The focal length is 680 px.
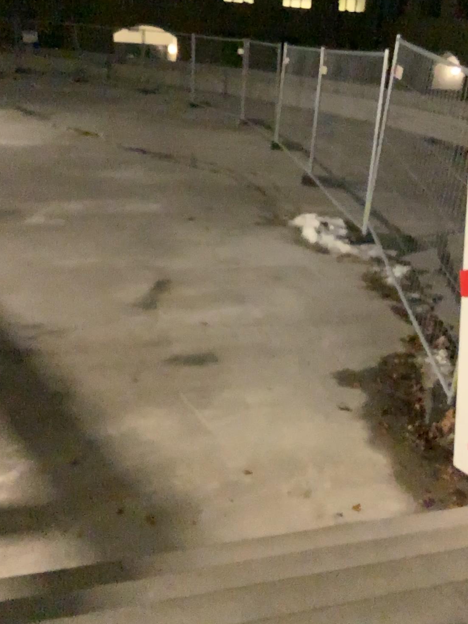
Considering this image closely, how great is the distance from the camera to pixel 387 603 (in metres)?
2.05

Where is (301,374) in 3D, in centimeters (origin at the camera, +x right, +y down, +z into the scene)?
(47, 44, 474)

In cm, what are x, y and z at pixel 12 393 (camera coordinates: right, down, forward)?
(-135, 50, 419)

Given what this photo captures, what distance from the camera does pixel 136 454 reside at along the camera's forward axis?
376 cm

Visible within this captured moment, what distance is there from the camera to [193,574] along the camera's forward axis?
2511 millimetres

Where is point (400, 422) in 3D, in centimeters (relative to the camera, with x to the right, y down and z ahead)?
(102, 68, 419)

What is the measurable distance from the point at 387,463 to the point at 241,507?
93 centimetres

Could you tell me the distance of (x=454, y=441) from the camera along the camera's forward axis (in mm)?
3672

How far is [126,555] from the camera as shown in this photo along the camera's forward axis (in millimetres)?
2909

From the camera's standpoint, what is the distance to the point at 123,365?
463cm

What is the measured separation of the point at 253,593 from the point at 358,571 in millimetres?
408

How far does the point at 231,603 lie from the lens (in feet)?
7.09

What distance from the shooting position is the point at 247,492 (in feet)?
11.5

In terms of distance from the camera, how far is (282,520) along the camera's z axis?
328 cm
